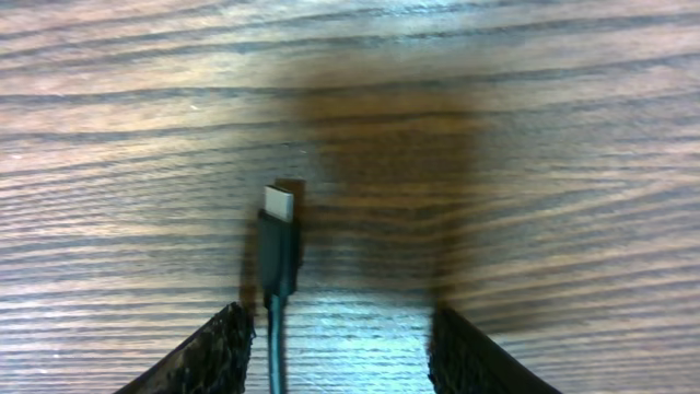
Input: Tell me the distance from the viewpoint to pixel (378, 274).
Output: 9.5 centimetres.
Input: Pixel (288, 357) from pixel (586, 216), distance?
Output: 8.9 centimetres.
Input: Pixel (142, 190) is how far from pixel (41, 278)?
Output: 4.7 centimetres.
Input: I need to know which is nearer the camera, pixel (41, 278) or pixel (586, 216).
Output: Pixel (586, 216).
